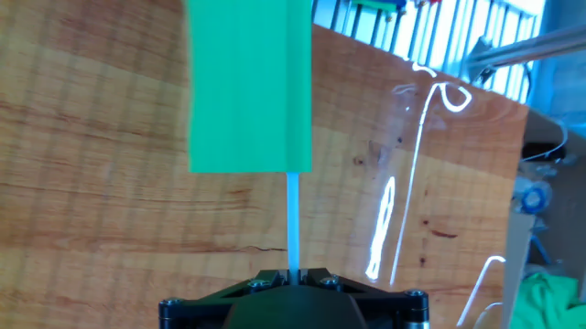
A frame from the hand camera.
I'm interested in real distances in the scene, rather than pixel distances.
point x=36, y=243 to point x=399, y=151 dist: 50.9 cm
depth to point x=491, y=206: 69.9 cm
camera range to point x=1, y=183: 44.3 cm
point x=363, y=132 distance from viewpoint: 64.9 cm
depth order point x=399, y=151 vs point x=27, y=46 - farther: point x=399, y=151
